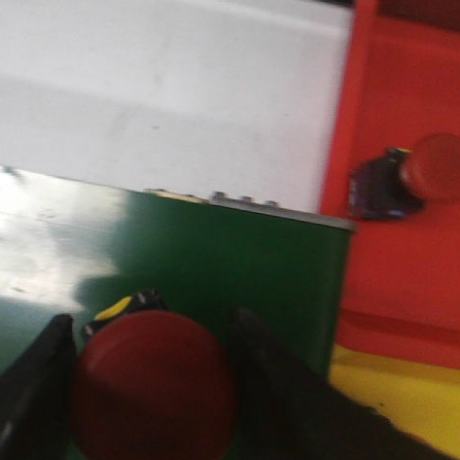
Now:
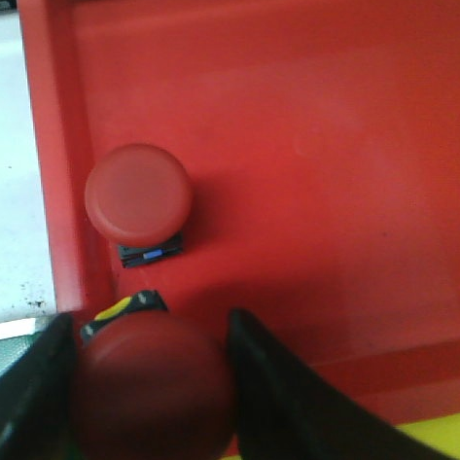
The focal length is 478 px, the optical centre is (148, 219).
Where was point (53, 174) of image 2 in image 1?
[343, 134]
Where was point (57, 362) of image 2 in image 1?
on the gripper
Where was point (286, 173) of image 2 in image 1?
out of view
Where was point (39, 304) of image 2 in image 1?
hidden
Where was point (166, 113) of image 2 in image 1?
[415, 123]
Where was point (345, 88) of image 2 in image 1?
out of view
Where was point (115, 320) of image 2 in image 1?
on the gripper
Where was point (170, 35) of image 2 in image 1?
[436, 67]
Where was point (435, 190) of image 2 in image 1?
out of view
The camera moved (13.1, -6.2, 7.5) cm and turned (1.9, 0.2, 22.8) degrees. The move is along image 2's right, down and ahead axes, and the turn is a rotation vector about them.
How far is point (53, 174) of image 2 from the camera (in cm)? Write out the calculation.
Match in image 1: (343, 134)
Lens distortion: small
Corrected for the turn = (343, 134) rotated by (-1.9, -0.2, -22.8) degrees = (295, 82)
Shift in x = 295 - 53 = 242 px
Pixels from centre = 295 - 148 = 147 px
Depth = (focal length × move right - pixels from centre × move ahead) / shift = (478 × 13.1 - 147 × 7.5) / 242 = (6261.8 - 1102.5) / 242 = 5159.3 / 242 = 21.3 cm
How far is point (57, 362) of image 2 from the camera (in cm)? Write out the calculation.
Match in image 1: it moves with the camera, so can't triangulate
Depth ≈ 9.1 cm
